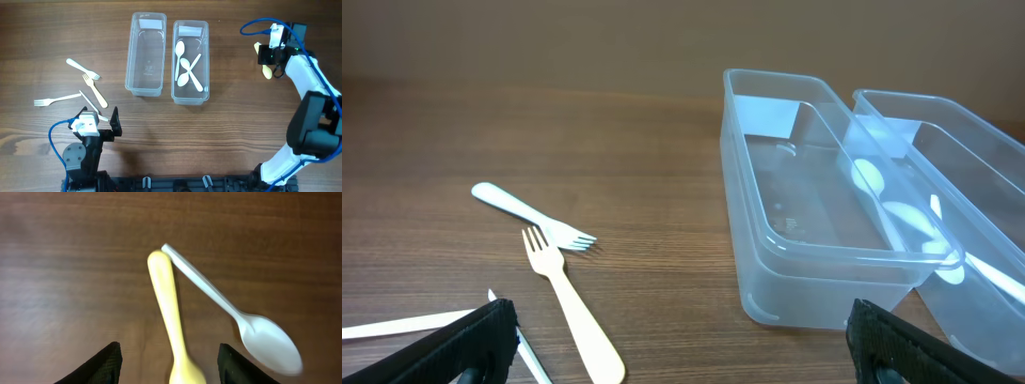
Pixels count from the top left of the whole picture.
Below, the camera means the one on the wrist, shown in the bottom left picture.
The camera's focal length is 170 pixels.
the white spoon at (x=256, y=336) side relative to gripper (left/right)	right
gripper tip distance to the yellow spoon at (x=169, y=309)	2.9 inches
fingertips to the white spoon at (x=256, y=336) along approach axis	2.4 inches
